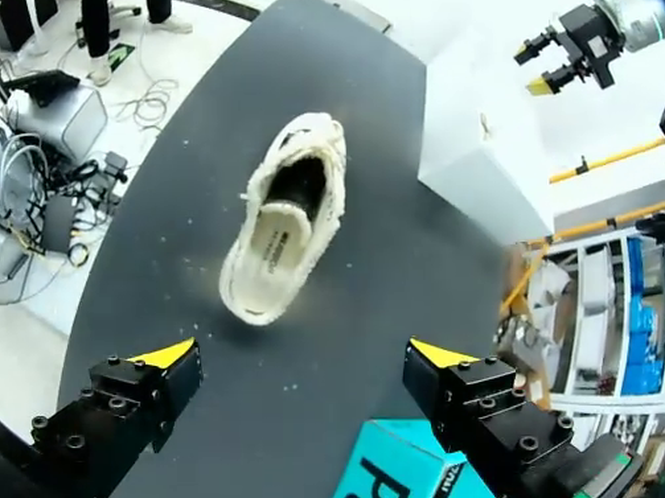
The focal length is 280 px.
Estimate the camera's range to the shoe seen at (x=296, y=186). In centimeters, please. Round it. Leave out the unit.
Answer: 27
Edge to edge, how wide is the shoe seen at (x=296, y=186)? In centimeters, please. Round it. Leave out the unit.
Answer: 8
